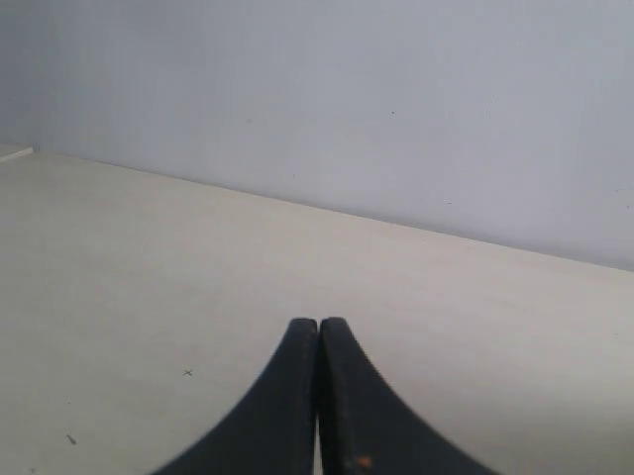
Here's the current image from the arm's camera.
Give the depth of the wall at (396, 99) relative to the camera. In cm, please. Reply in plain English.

Measured from the camera, the wall at (396, 99) is 66.5 centimeters away.

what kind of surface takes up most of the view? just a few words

a plain, pale beige flat surface

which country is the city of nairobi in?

nairobi is in kenya.

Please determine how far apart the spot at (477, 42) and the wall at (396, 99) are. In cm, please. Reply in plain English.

The spot at (477, 42) and the wall at (396, 99) sit about 12.3 centimeters from each other.

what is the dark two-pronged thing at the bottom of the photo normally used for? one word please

gripping

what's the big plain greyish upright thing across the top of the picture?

it looks like a bare wall.

